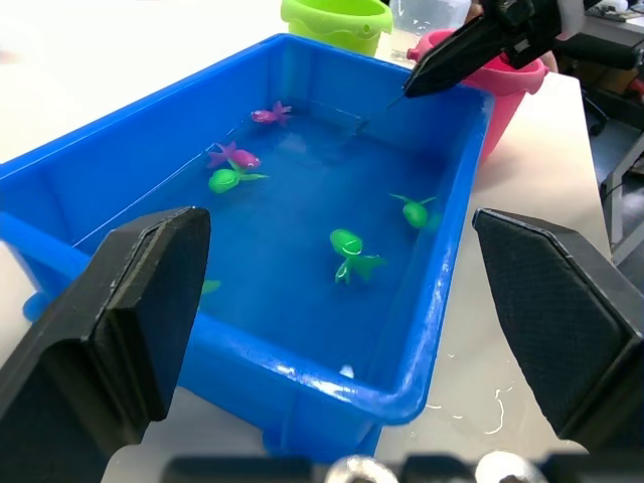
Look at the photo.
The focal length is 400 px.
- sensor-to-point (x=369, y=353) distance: 20 centimetres
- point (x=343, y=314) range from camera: 21 centimetres
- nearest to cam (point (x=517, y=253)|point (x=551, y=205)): point (x=517, y=253)
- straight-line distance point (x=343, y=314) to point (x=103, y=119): 16 centimetres
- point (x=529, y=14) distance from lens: 23 centimetres
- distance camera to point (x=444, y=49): 26 centimetres
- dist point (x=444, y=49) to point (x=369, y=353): 20 centimetres
